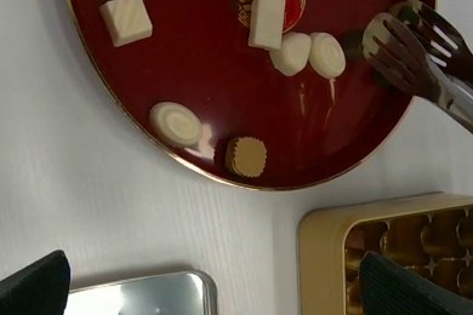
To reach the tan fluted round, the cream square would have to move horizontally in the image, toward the right.
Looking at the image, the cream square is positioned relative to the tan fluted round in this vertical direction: up.
